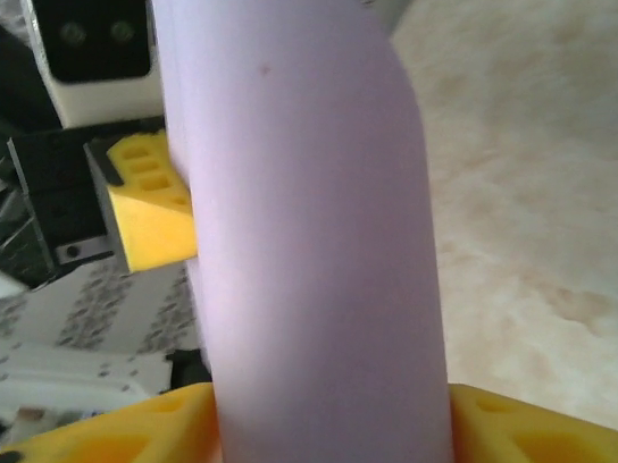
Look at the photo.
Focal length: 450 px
How do pixel (498, 226) and the paper at (306, 244) compare, which is closer to the camera? Answer: the paper at (306, 244)
How do pixel (136, 167) and pixel (242, 73) compare, which is closer to the camera? Answer: pixel (242, 73)
How do pixel (415, 455) and pixel (3, 309) compare, which is closer to the camera? Answer: pixel (415, 455)
